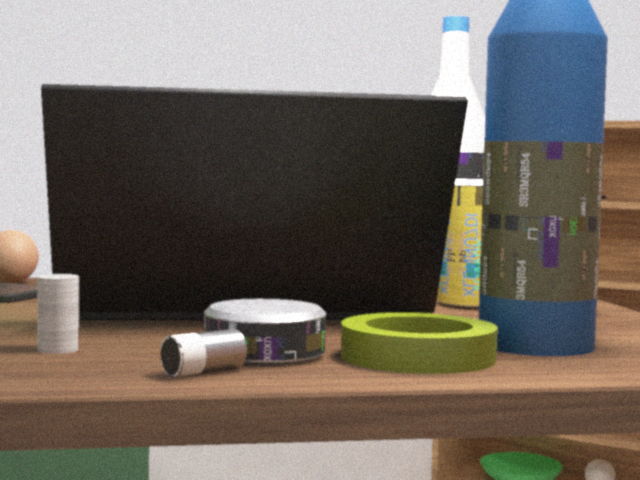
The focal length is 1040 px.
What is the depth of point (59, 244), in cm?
83.4
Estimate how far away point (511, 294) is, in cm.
75.8
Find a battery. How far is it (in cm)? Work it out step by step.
Pixel: (203, 352)
Edge pixels: (160, 357), (245, 347)
Apparent span = sqrt((245 - 160)^2 + (357 - 347)^2) = 86 px
Physical span: about 5.5 cm
Distance = focal length * physical span / apparent span = 1040 * 5.5 / 86 = 66.5 cm
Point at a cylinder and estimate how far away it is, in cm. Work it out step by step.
Pixel: (57, 313)
Edge pixels: (58, 274), (58, 353)
Apparent span = 353 - 274 = 79 px
Physical span: about 5.5 cm
Distance = focal length * physical span / apparent span = 1040 * 5.5 / 79 = 72.4 cm
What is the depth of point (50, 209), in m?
0.82
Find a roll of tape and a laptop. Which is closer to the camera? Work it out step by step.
Roll of tape: pixel (419, 346), depth: about 68.1 cm
Laptop: pixel (248, 197), depth: about 83.2 cm
Depths: 68.1 < 83.2
Closer to the camera: roll of tape
